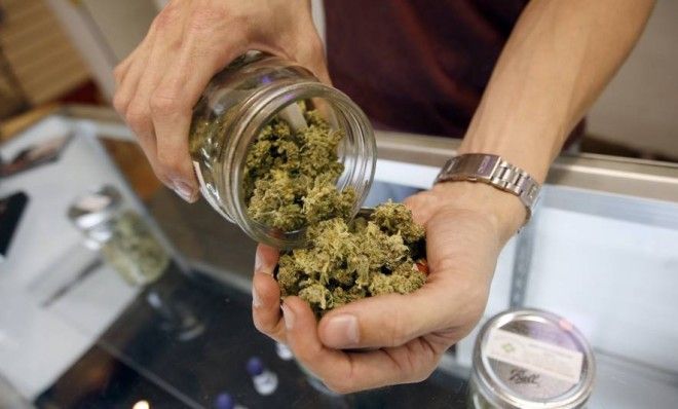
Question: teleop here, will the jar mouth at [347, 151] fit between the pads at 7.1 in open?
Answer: Yes

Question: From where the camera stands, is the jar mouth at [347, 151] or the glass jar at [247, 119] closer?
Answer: The nearer one is the glass jar.

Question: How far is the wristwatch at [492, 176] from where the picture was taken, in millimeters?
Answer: 371 mm from the camera.

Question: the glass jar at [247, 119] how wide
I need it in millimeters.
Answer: Close to 96 mm.

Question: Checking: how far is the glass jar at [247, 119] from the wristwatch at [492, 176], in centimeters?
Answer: That's roughly 14.6 cm.

